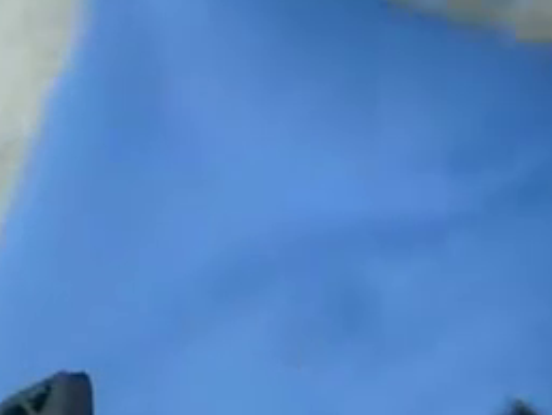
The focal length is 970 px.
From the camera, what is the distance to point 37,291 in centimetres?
23.9

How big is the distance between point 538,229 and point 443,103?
1.32 inches

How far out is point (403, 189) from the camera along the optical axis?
0.22 meters

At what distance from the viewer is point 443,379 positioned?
0.23m

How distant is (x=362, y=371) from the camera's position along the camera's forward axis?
22.8 cm

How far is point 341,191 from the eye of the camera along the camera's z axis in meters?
0.22

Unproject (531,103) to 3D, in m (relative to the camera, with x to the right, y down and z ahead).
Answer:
(0.053, -0.022, 0.215)

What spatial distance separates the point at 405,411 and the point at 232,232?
0.06m

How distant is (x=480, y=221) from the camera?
0.723 ft

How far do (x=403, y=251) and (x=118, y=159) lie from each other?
6.9 cm

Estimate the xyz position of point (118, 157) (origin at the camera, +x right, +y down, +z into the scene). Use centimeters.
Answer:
(-3.7, -1.2, 23.1)

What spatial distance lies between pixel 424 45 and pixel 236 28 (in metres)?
0.04

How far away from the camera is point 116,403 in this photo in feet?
0.78

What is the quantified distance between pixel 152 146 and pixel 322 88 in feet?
0.14

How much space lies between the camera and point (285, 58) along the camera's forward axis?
0.22 metres

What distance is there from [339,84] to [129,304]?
7.2 centimetres

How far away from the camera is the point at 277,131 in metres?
0.22

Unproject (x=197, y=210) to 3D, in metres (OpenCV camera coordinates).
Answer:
(-0.018, 0.001, 0.230)
